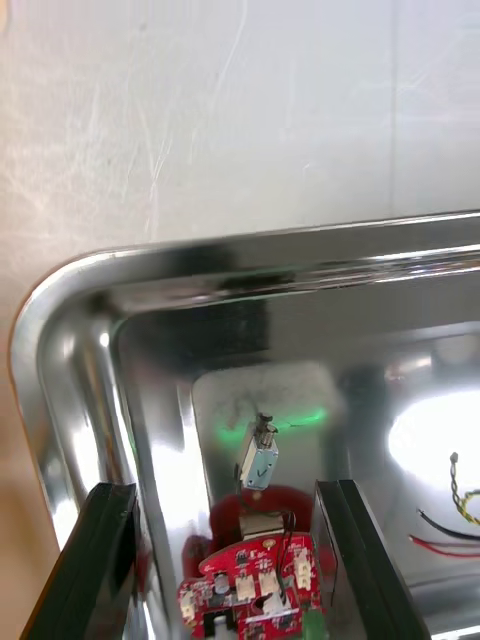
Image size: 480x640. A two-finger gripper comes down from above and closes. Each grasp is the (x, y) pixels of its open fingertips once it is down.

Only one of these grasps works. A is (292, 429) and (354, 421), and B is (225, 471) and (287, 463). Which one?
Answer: B

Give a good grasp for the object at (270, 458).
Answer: [[222, 447], [291, 461]]

